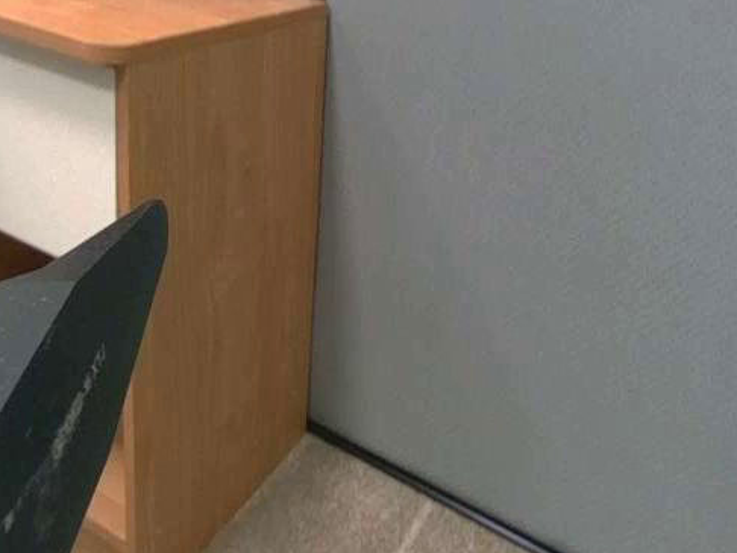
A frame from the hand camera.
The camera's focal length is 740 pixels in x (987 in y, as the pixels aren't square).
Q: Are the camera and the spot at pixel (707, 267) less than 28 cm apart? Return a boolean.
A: false
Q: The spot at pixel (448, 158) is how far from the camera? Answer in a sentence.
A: It's about 80.3 cm away.
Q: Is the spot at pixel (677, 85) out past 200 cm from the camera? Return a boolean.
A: false
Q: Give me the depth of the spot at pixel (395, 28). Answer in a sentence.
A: I'd say 79.7 cm.
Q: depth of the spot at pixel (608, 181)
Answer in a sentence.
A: The depth is 72.2 cm.
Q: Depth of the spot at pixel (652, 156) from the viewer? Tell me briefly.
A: 69.5 cm or so.
